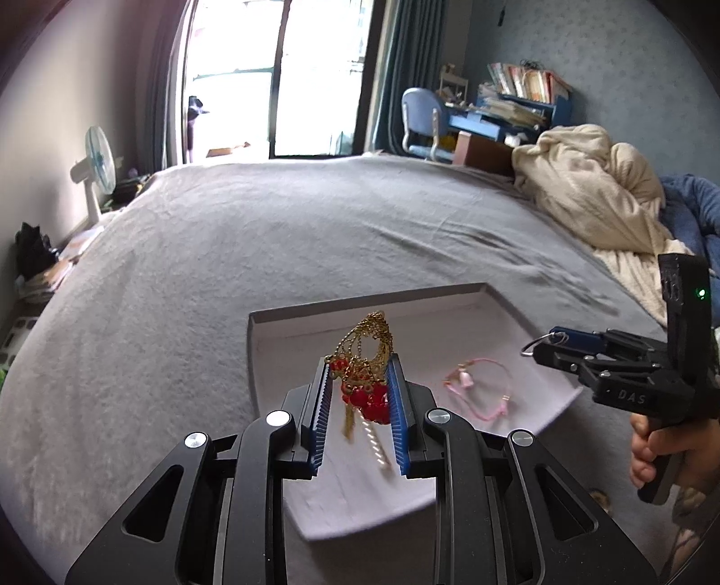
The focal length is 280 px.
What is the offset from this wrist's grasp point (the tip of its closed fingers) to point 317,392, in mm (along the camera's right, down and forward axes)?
(-15, -1, -36)

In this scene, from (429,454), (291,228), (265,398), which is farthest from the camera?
(291,228)

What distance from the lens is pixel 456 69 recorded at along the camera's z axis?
5.687ft

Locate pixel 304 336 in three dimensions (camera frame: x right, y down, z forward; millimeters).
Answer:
(-55, 39, 269)

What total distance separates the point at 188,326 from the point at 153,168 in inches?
88.97

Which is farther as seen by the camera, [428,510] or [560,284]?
[560,284]

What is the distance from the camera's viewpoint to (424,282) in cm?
38.9

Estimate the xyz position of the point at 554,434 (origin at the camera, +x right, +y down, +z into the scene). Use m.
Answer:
(0.194, 0.137, 0.201)

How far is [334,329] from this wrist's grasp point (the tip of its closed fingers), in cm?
15.4

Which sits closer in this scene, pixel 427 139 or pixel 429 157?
pixel 429 157

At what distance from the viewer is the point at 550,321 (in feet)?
1.136

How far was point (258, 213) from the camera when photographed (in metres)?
0.490

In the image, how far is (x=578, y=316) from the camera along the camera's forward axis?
1.235 feet

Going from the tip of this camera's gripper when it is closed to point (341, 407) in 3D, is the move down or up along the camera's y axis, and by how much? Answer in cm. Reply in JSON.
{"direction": "down", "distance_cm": 5.4}

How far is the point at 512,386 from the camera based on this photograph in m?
0.251

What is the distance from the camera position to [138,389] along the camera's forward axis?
179mm

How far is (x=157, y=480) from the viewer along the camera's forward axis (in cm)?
4.4

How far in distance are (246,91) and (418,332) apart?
9.261 feet

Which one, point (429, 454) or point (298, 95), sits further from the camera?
point (298, 95)

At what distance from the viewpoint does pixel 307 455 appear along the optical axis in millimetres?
66

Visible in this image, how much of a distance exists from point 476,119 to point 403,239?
146.9cm

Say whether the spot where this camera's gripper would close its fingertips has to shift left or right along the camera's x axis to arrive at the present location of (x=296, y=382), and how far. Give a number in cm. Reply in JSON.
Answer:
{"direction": "left", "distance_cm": 5.4}

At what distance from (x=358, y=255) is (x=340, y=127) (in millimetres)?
2402

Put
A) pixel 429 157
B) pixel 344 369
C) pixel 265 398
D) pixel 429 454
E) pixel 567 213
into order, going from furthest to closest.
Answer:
pixel 429 157 → pixel 567 213 → pixel 265 398 → pixel 344 369 → pixel 429 454

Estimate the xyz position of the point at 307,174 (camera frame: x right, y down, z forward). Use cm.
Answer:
(-15.1, -35.3, 73.5)

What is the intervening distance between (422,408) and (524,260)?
549 mm

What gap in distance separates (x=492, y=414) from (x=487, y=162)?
121.4 cm
